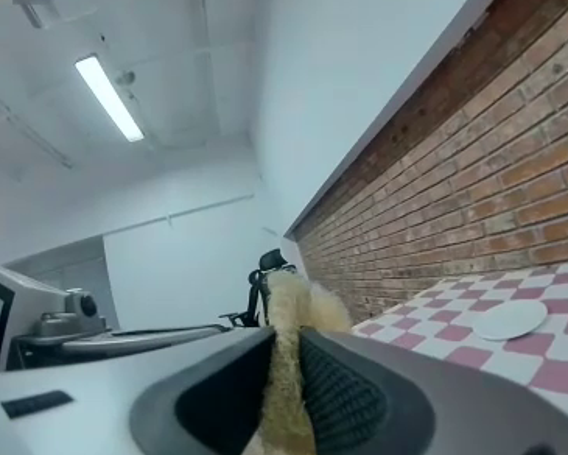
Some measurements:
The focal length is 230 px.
Need depth of the spot at 111,98 from the camera. Answer in a sentence.
Answer:
The spot at 111,98 sits 5.6 feet from the camera.
Range to the spot at 164,184? Answer in a sentence.
Answer:
Relative to the camera, the spot at 164,184 sits at a depth of 10.2 feet.
Quick one: depth of the spot at 87,133? Answer in a sentence.
Answer:
From the viewpoint of this photo, the spot at 87,133 is 8.1 feet away.
Could you estimate how much farther the spot at 111,109 is from the camera than the spot at 394,150? Answer in a sentence.
Answer:
Measured from the camera, the spot at 111,109 sits behind the spot at 394,150 by 2.9 feet.
